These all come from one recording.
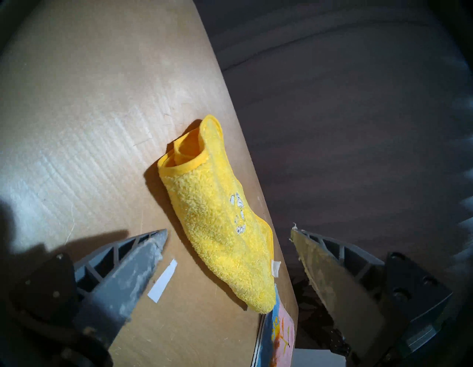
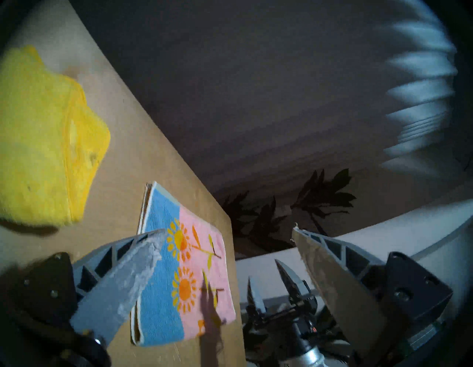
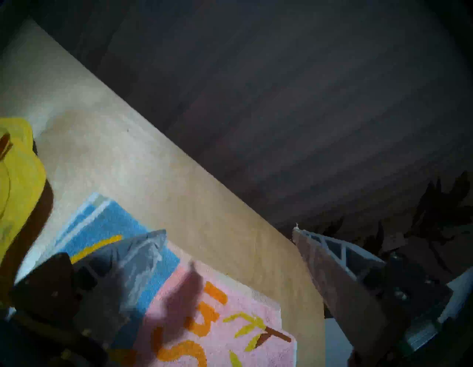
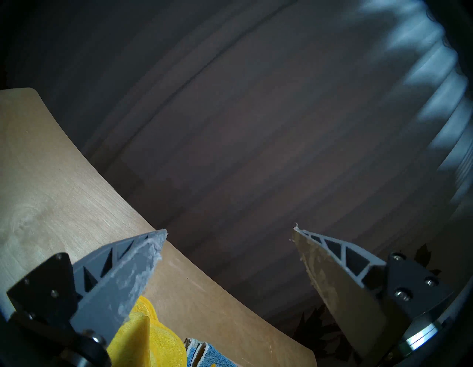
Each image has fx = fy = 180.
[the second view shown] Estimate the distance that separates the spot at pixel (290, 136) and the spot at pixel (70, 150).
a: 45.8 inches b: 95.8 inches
a
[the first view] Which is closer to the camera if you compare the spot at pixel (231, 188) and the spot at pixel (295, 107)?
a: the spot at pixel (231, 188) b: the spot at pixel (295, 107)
a
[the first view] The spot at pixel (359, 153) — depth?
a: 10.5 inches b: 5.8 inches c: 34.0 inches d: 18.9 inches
c
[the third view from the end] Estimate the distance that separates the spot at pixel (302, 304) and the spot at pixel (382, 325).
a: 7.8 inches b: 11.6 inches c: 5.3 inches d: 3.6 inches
b
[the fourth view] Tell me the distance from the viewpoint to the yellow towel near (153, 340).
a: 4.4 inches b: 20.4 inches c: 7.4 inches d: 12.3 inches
c
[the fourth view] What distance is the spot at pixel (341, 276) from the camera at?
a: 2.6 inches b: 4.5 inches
a
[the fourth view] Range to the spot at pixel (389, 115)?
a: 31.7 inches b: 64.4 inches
a
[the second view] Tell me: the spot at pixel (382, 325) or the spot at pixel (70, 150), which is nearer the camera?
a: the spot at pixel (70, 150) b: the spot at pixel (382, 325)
b
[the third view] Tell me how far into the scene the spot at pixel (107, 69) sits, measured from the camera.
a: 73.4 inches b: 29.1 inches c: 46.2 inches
b
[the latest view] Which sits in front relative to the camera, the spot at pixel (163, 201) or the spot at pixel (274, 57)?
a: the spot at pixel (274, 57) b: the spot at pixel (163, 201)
a
